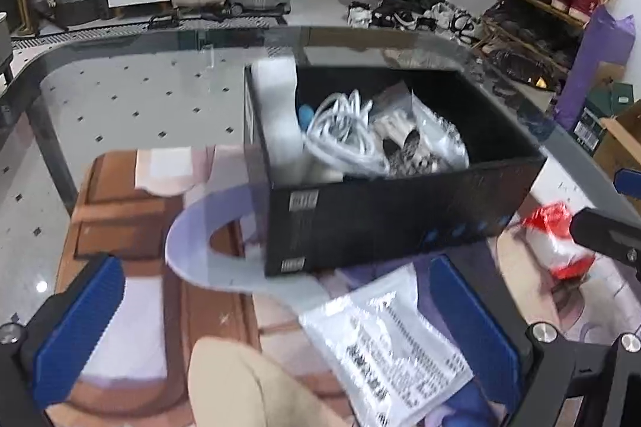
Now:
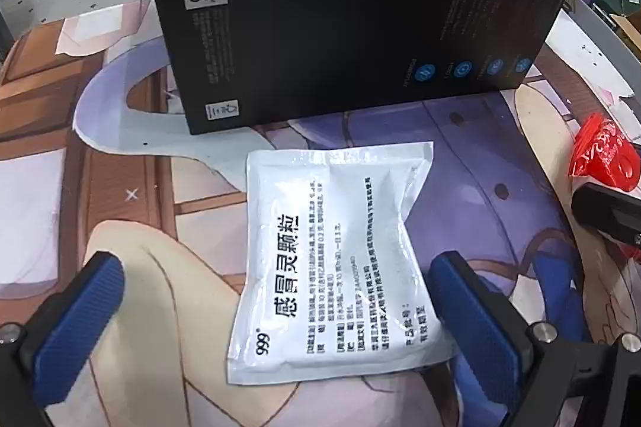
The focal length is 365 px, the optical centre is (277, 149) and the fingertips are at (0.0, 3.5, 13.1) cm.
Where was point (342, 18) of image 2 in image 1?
[383, 212]
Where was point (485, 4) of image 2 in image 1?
[478, 191]
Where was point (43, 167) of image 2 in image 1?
[142, 290]
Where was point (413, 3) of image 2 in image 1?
[429, 200]
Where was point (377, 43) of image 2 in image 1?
[402, 224]
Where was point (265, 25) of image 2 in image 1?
[335, 217]
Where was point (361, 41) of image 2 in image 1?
[392, 224]
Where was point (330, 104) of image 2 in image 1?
[363, 258]
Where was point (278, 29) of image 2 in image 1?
[342, 219]
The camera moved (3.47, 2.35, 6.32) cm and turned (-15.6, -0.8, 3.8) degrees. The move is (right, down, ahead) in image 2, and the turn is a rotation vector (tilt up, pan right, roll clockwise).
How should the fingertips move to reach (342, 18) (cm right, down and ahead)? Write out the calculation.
In image 1: (383, 212)
Lens distortion: too large to triangulate
Depth: about 11.6 cm
Right of the camera: about 2.2 cm
Down from the camera: about -4.4 cm
Offset = (right, down, depth) - fingertips = (2.2, -4.4, 11.6) - (0.0, 3.5, 13.1) = (2.2, -7.9, -1.5) cm
Would closing now pinch that exact spot? no
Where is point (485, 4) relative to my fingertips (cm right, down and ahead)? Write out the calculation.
In image 1: (478, 191)
Lens distortion: too large to triangulate
Depth: about 11.9 cm
Right of the camera: about 8.2 cm
Down from the camera: about -5.7 cm
Offset = (right, down, depth) - fingertips = (8.2, -5.7, 11.9) - (0.0, 3.5, 13.1) = (8.2, -9.2, -1.2) cm
Would closing now pinch that exact spot? no
